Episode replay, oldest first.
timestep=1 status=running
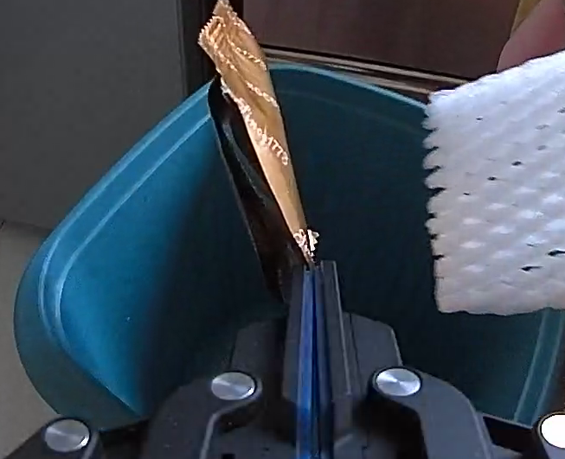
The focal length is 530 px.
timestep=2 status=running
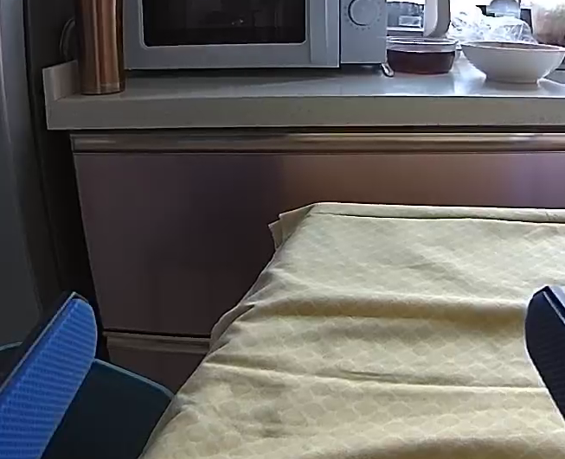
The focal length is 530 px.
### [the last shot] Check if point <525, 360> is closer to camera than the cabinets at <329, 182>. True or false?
true

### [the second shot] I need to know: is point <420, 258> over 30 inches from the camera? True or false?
false

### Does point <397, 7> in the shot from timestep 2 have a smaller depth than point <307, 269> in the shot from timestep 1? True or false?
false

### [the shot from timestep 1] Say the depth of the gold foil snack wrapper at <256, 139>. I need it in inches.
4.9 inches

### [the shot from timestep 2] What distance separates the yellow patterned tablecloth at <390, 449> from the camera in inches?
9.2 inches

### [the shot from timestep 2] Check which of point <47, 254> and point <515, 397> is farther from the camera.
point <47, 254>

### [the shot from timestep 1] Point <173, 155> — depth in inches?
9.5 inches

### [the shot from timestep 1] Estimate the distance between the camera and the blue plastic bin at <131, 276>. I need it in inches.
9.7 inches

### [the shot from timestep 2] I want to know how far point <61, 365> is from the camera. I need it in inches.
3.9 inches

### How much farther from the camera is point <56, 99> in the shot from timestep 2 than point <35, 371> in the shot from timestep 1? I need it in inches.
20.4 inches

